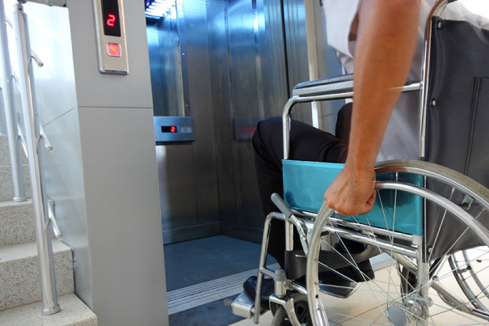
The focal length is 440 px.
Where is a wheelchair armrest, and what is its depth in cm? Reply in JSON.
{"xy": [325, 86], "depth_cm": 86.9}
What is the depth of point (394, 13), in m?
0.638
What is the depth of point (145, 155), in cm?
120.4
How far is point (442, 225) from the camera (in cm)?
74.7
